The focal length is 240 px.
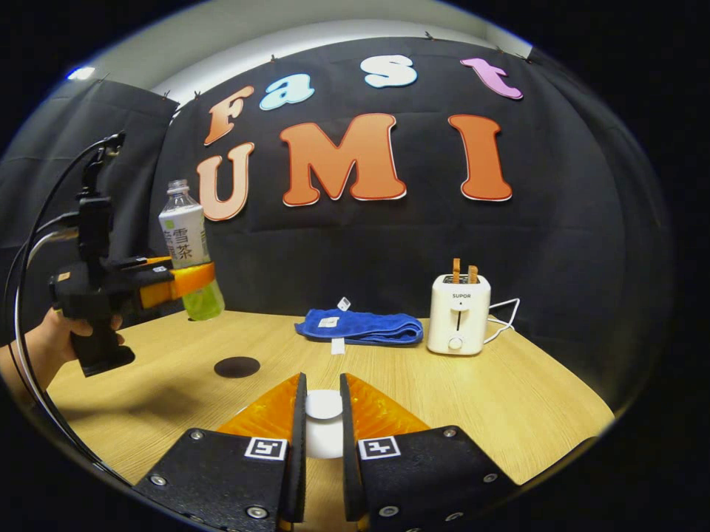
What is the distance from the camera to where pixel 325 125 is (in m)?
0.613

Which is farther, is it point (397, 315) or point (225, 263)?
point (225, 263)

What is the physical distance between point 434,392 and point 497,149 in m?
0.660

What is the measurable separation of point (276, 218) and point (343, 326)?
420mm

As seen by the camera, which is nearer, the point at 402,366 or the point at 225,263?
the point at 402,366

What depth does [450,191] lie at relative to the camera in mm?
555

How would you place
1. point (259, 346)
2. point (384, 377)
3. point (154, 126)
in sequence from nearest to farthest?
point (384, 377) → point (259, 346) → point (154, 126)

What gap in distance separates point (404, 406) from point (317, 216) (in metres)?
0.575

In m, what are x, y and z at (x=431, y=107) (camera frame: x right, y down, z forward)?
(0.249, -0.525, 0.520)

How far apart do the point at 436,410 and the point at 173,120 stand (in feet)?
5.671

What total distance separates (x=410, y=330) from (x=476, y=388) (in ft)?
0.745

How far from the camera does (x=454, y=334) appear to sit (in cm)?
41.0

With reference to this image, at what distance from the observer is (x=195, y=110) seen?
759 millimetres

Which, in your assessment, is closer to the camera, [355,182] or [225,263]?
[355,182]

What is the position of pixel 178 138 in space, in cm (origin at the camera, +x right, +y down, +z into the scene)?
(-86.0, -76.7, 78.2)

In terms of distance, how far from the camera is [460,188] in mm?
544

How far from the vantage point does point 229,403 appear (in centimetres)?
26.1

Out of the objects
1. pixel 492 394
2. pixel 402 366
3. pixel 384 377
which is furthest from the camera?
pixel 402 366

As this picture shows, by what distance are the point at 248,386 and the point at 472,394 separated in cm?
36.1

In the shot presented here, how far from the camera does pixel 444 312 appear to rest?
425mm

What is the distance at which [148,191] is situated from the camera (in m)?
0.755

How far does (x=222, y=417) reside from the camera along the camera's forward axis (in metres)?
0.222

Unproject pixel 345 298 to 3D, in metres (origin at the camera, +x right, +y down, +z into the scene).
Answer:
(-0.028, 0.110, 0.689)
